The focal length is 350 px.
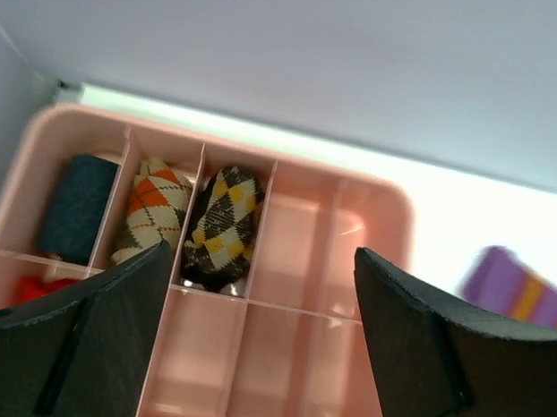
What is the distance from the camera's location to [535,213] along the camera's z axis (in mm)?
426

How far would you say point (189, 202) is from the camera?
11.55 inches

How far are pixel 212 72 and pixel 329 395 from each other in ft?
1.044

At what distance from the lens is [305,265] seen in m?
0.353

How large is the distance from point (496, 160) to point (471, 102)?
12.0cm

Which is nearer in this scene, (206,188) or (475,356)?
(475,356)

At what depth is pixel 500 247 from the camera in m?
0.397

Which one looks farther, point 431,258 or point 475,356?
point 431,258

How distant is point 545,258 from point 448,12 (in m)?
0.349

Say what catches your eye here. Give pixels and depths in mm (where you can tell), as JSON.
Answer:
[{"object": "orange-check roll", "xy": [152, 209], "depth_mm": 285}, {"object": "dark blue roll", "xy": [76, 204], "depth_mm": 280}, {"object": "brown-and-tan check sock", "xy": [225, 224], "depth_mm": 288}, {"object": "tray", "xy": [262, 253]}]

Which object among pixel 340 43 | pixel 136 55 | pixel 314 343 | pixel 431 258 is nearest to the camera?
pixel 340 43

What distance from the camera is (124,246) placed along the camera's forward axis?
273mm

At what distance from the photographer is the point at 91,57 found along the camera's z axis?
0.322 metres

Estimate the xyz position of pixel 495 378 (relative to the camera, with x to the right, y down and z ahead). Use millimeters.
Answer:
(34, 27, 55)

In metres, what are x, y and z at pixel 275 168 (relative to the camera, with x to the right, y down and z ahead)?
(-0.003, -0.035, 0.308)

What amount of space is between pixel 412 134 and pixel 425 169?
75 mm

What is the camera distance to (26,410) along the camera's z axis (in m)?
0.068

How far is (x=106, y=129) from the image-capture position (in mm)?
292
